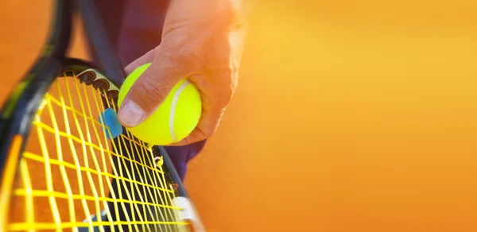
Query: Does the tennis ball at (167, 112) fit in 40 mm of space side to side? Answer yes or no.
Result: no
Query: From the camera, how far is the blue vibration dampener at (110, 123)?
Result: 479 mm
